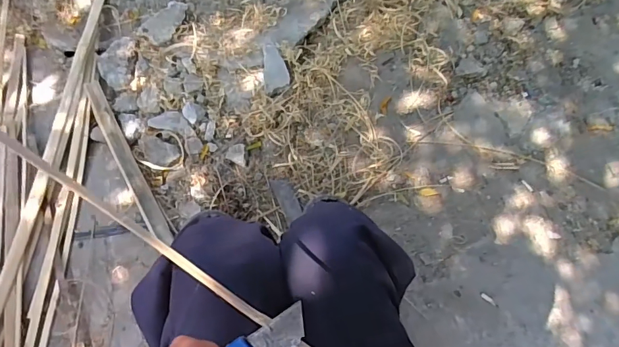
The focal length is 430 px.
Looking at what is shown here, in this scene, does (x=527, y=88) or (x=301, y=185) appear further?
(x=527, y=88)

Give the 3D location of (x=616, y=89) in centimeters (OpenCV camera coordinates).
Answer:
(91.3, -25.0, 126.6)

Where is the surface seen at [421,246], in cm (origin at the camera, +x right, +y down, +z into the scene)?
(26.4, 17.3, 100.2)

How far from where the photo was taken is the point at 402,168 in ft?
3.568

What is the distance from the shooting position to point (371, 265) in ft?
1.391

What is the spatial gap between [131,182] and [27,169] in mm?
264

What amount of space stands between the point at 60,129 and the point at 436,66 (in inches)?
40.72

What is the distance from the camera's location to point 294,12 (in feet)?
4.073

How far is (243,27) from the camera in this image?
3.984ft

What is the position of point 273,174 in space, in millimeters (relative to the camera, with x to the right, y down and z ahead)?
(-89, 2, 1051)

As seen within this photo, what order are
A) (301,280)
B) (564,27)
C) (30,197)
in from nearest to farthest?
(301,280) → (30,197) → (564,27)

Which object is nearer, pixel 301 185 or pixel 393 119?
pixel 301 185

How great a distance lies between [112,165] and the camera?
107.1 centimetres

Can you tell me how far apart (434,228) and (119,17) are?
3.469 feet

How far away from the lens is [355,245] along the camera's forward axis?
41.5 cm

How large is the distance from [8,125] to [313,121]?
81.2 cm

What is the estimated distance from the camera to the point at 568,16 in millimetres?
1401

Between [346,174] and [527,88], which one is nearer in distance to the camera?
[346,174]

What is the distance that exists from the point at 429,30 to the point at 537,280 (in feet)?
2.486

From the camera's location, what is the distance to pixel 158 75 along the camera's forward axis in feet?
3.792

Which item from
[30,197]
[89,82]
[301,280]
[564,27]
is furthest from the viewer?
[564,27]

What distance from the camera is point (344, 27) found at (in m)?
1.254

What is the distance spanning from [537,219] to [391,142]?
0.400 m
